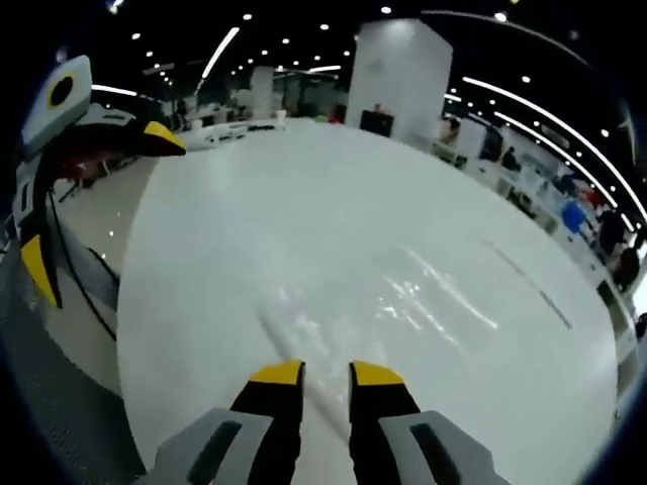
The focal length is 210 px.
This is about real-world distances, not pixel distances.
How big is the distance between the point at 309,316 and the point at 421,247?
0.648 ft

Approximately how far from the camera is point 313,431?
113mm

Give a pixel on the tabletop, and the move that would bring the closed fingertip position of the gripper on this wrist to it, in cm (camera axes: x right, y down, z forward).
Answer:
[334, 232], offset (0.1, -8.8, 16.1)

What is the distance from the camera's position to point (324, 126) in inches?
45.11

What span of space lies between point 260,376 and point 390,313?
15.0 centimetres

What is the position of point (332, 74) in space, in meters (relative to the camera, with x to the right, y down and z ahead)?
(0.160, -4.220, 3.584)

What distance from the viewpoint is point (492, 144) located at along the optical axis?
100.45 inches

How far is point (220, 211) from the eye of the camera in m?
0.301

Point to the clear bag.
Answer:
(303, 349)

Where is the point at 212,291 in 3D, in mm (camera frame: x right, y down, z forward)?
(-113, 35, 193)

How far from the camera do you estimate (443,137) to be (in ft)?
6.267

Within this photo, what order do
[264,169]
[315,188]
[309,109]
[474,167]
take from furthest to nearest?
[309,109] > [474,167] > [264,169] > [315,188]

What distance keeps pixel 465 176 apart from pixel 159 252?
109.5cm

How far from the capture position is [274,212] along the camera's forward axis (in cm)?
31.2

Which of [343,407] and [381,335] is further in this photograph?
[381,335]

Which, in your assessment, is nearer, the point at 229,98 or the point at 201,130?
the point at 201,130

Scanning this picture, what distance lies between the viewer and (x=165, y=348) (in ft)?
0.450

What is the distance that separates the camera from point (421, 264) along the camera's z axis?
0.262 metres

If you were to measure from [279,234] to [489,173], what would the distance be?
7.510 feet
